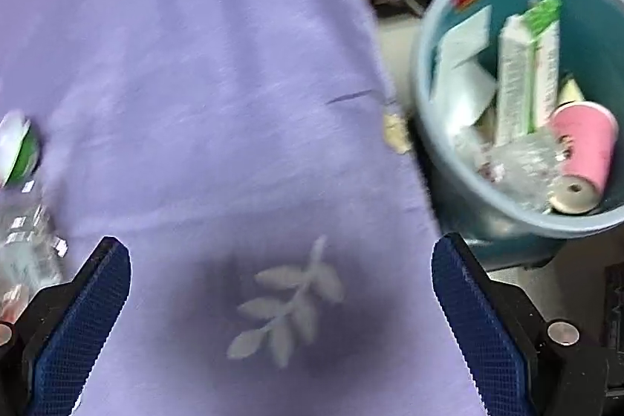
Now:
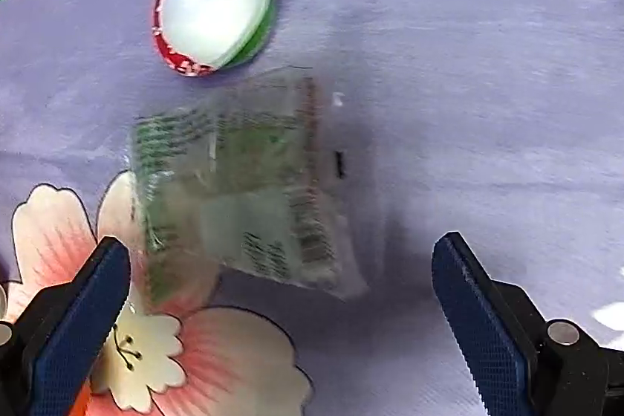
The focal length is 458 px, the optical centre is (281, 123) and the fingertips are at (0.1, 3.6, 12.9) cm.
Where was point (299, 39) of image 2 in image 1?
[54, 160]
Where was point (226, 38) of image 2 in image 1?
[8, 166]
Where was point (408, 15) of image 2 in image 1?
[110, 132]
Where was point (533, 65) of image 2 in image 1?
[181, 147]
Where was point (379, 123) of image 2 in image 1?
[90, 203]
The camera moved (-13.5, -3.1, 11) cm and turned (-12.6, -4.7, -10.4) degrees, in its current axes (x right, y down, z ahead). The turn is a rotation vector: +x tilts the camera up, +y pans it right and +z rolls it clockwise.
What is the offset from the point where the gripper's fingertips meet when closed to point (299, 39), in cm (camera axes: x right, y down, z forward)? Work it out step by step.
Same point in image 1: (54, 160)
Lens distortion: too large to triangulate
Estimated depth ≈ 18.4 cm
Right of the camera = (x - centre x) · depth / focal length = (299 - 281) · 18.4 / 458 = 0.7 cm
Down from the camera = (y - centre y) · depth / focal length = (39 - 123) · 18.4 / 458 = -3.4 cm
Offset = (right, down, depth) - fingertips = (0.7, -3.4, 18.4) - (0.1, 3.6, 12.9) = (0.6, -7.0, 5.5) cm
If I closed now, would that point be between the fingertips? no
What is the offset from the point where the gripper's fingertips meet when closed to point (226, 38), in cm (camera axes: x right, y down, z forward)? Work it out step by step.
Same point in image 1: (8, 166)
Lens distortion: too large to triangulate
Estimated depth ≈ 16.4 cm
Right of the camera = (x - centre x) · depth / focal length = (226 - 281) · 16.4 / 458 = -2.0 cm
Down from the camera = (y - centre y) · depth / focal length = (38 - 123) · 16.4 / 458 = -3.0 cm
Offset = (right, down, depth) - fingertips = (-2.0, -3.0, 16.4) - (0.1, 3.6, 12.9) = (-2.1, -6.6, 3.5) cm
If I closed now, would that point be between the fingertips? no
